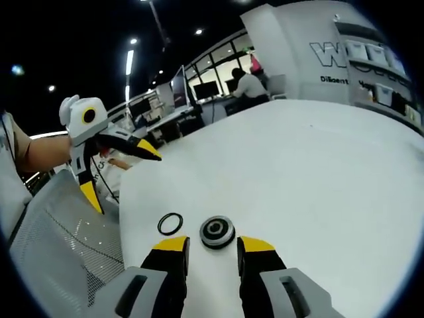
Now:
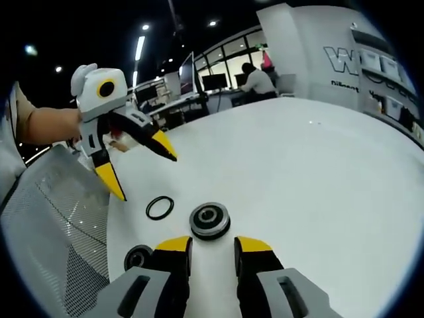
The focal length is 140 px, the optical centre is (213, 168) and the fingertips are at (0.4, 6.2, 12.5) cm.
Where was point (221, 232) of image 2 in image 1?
[227, 242]
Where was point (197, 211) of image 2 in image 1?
[206, 224]
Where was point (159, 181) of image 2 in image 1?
[166, 198]
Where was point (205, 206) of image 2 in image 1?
[212, 219]
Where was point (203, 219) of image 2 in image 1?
[211, 231]
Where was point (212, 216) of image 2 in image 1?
[219, 229]
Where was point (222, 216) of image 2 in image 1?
[228, 228]
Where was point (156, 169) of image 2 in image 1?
[160, 185]
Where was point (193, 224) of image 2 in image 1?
[203, 237]
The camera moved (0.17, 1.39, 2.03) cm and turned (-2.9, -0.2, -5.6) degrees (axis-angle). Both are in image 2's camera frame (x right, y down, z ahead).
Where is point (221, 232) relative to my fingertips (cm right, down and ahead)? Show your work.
In image 1: (227, 242)
Lens distortion: small
Without the rotation = (227, 242) rotated by (2.9, 0.2, 5.6) degrees = (220, 234)
Disparity in y = 234 - 232 = 2 px, too small to triangulate
Depth ≈ 12.8 cm
Right of the camera ≈ 0.7 cm
Down from the camera ≈ 6.3 cm
Offset = (right, down, depth) - fingertips = (0.7, 6.3, 12.8) - (0.4, 6.2, 12.5) = (0.3, 0.1, 0.3) cm
Between the fingers? yes
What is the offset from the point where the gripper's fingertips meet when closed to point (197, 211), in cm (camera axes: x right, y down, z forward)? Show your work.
In image 1: (206, 224)
Lens distortion: small
Without the rotation = (206, 224) rotated by (2.9, 0.2, 5.6) degrees = (202, 215)
Disparity in x = 202 - 197 = 5 px, too small to triangulate
Depth ≈ 14.9 cm
Right of the camera = (x - centre x) · depth / focal length = (197 - 213) · 14.9 / 140 = -1.7 cm
Down from the camera = (y - centre y) · depth / focal length = (211 - 168) · 14.9 / 140 = 4.6 cm
Offset = (right, down, depth) - fingertips = (-1.7, 4.6, 14.9) - (0.4, 6.2, 12.5) = (-2.1, -1.6, 2.4) cm
Between the fingers? no
